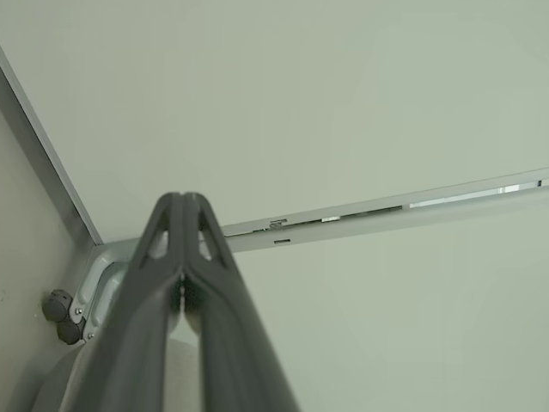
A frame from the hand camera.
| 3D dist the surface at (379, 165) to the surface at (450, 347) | 61.2 cm. |
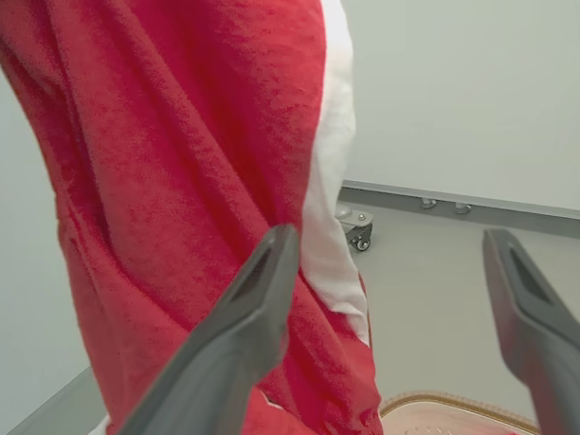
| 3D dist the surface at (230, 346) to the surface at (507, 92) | 79.6 cm. |
